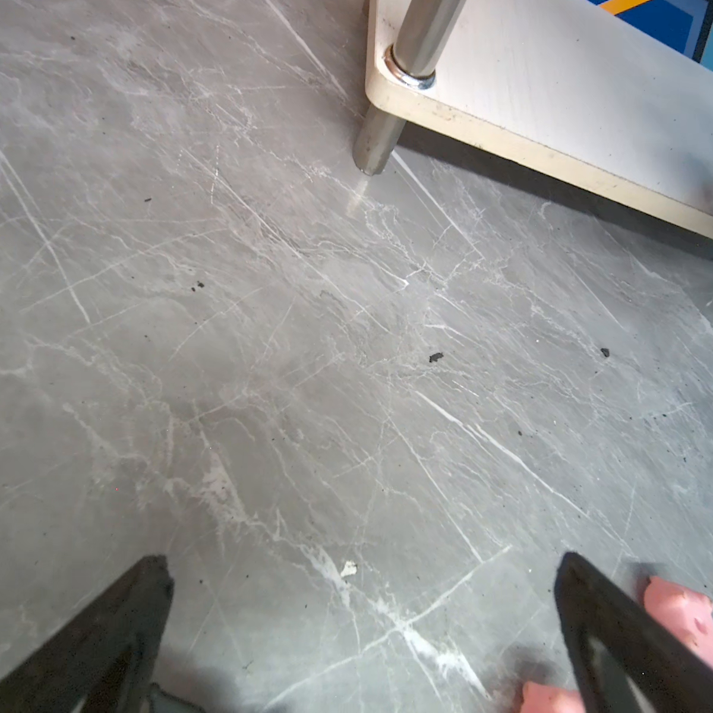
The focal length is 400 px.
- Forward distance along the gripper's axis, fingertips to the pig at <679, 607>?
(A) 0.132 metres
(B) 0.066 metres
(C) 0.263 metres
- B
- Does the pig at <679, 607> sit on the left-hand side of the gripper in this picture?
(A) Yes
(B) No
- B
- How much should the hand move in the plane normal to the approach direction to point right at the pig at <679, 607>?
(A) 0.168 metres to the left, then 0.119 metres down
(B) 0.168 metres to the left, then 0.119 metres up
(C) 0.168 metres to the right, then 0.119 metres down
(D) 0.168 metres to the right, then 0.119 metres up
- C
